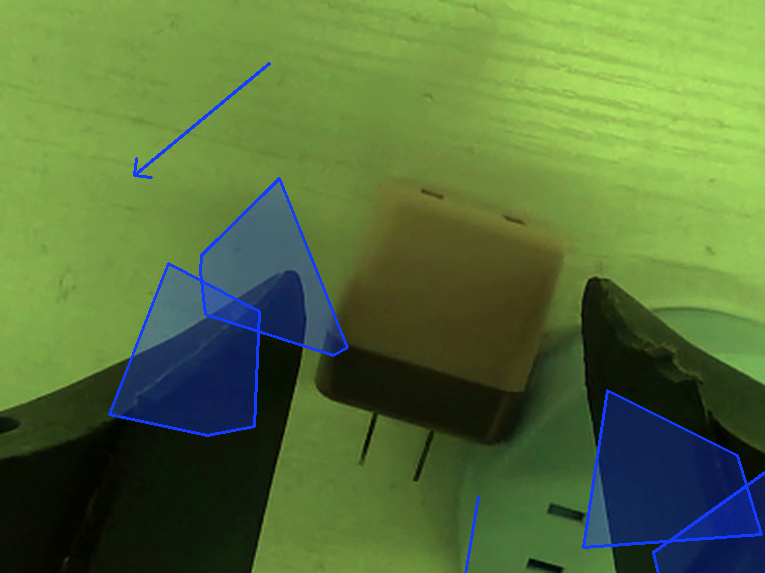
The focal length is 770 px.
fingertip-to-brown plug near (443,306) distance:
0.2 centimeters
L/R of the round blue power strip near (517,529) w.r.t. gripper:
Right
